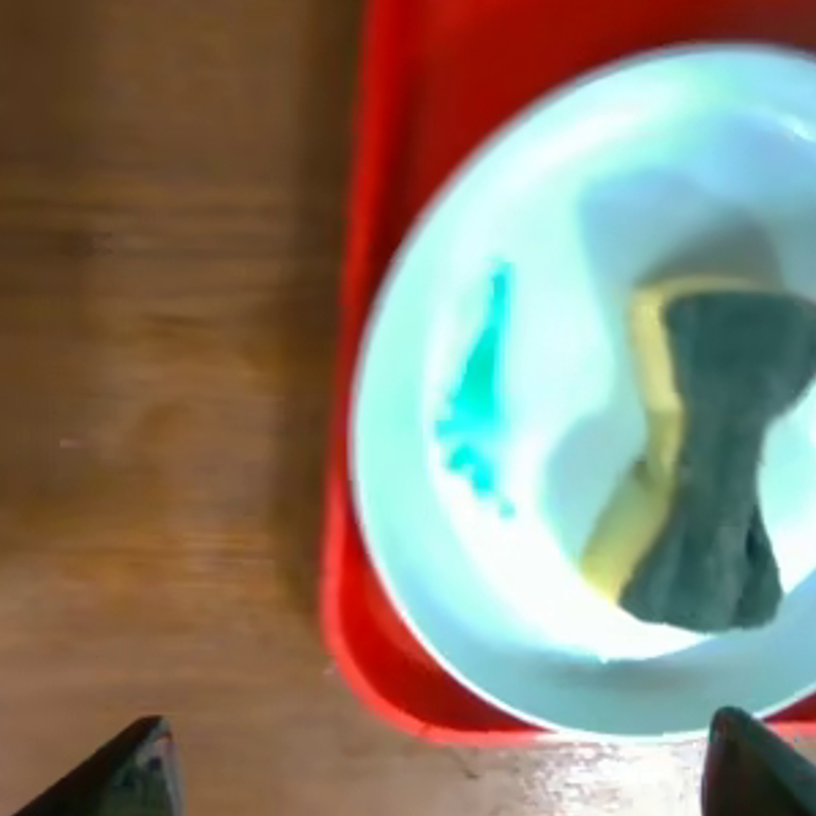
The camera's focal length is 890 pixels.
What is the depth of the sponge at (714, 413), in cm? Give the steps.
Real span ≈ 8.8 cm
Edge pixels: (666, 622), (745, 282)
Span in pixels = √((745 - 666)² + (622 - 282)²) = 349 px
Depth = focal length · real span / span in pixels = 890 · 8.8 / 349 = 22.4 cm
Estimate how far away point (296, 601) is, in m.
0.247
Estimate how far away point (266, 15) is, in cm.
20.6
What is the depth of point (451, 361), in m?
0.234
